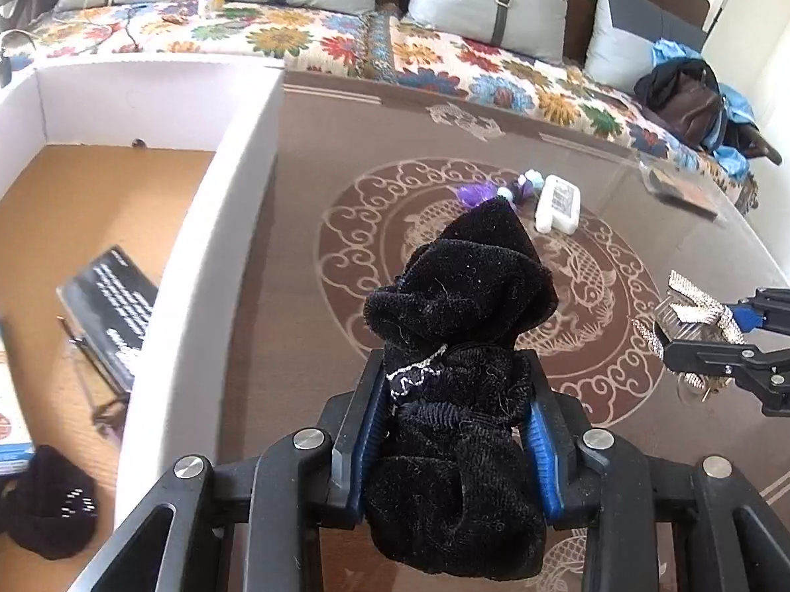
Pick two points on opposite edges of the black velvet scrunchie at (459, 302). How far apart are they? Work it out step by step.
Physical span ~ 4.1 cm
Edges: (376, 382), (534, 390)
Apparent span = sqrt((534 - 376)**2 + (390 - 382)**2) = 158 px
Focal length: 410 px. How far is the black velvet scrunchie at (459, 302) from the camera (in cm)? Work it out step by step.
Depth = focal length * physical span / apparent span = 410 * 4.1 / 158 = 10.6 cm
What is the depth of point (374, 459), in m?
0.083
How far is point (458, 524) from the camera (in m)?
0.073
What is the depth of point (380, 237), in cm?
35.2
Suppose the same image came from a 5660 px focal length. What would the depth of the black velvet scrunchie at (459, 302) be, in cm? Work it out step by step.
Depth = focal length * physical span / apparent span = 5660 * 4.1 / 158 = 146.9 cm
